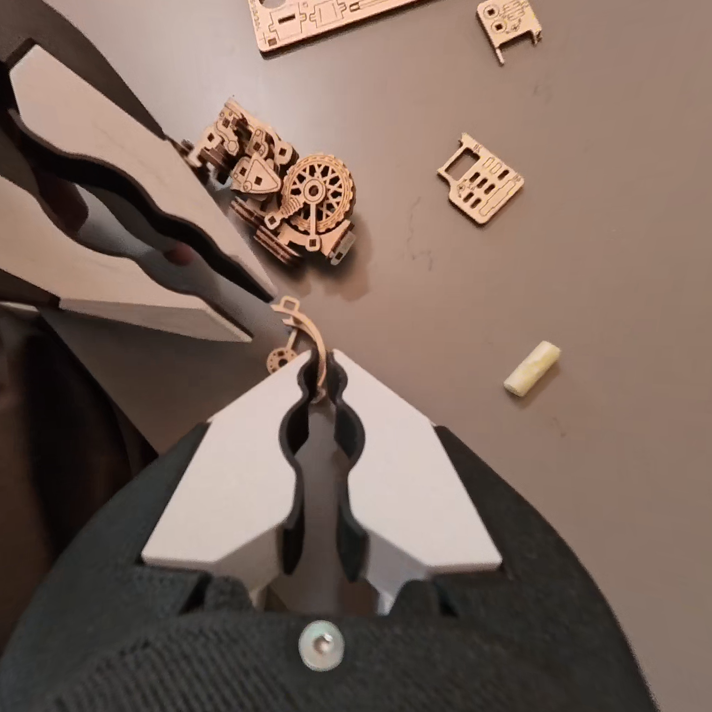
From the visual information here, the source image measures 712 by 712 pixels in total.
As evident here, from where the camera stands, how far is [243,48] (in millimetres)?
214

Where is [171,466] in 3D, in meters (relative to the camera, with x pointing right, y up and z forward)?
(-0.041, -0.025, 0.077)

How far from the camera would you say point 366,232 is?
19.4 centimetres

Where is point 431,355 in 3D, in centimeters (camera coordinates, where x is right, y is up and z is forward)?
(3.4, -0.1, 18.2)

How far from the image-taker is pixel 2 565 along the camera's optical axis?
0.463 ft

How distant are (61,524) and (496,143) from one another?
277 millimetres

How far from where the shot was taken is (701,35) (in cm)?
20.0

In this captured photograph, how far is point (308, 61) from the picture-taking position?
8.29 inches

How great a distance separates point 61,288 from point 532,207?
196 mm

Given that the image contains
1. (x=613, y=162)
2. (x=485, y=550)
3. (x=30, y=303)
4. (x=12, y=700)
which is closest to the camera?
(x=12, y=700)

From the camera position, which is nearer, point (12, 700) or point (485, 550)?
point (12, 700)

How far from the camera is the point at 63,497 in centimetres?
16.7

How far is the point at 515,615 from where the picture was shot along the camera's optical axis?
5.6cm

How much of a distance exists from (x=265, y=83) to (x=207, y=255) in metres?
0.126

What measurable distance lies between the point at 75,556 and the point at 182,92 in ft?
0.788

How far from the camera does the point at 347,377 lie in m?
0.114

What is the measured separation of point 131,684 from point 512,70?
0.853ft

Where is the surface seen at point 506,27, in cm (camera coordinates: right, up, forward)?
(7.0, 15.6, 20.3)

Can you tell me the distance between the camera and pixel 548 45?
0.204 m

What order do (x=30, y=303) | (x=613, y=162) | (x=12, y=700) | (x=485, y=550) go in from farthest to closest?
(x=613, y=162) > (x=30, y=303) > (x=485, y=550) > (x=12, y=700)

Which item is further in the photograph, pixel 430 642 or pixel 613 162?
pixel 613 162
